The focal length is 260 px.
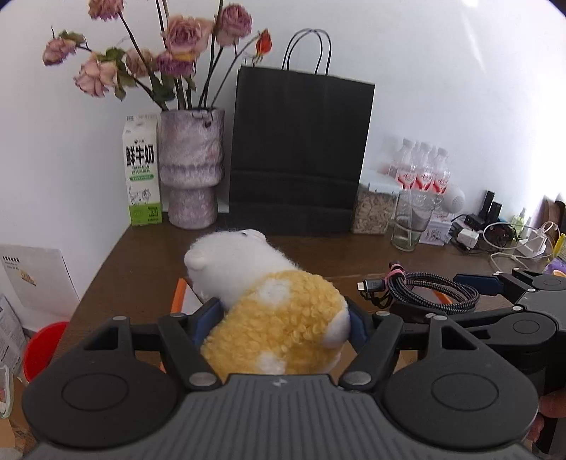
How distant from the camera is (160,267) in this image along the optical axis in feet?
1.333

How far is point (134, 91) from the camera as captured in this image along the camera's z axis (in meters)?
0.456

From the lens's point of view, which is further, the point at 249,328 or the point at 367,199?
the point at 367,199

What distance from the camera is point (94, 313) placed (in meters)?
0.294

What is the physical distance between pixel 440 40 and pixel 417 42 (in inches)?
3.39

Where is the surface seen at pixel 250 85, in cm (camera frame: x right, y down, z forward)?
(-5.3, -26.6, 40.9)

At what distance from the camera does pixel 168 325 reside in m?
0.089

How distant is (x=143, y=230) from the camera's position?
49.7cm

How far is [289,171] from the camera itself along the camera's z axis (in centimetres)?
48.6

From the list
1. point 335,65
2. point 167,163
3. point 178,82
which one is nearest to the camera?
point 178,82

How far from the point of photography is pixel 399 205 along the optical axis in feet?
1.769

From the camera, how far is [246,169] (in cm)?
47.5

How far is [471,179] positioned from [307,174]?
0.562 meters

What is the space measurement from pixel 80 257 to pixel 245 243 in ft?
2.540

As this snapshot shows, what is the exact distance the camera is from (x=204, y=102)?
40.1cm

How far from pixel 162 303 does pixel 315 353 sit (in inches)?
11.78

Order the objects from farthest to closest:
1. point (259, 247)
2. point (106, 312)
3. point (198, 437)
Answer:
point (106, 312) > point (259, 247) > point (198, 437)

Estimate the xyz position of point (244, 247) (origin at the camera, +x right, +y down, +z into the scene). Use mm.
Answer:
(-20, 6, 149)

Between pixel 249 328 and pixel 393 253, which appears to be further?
pixel 393 253

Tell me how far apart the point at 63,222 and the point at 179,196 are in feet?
1.460

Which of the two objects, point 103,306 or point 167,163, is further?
point 167,163

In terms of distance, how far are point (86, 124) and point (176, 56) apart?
0.374 meters

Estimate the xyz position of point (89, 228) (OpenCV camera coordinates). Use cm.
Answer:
(-53.8, -2.2, 60.2)
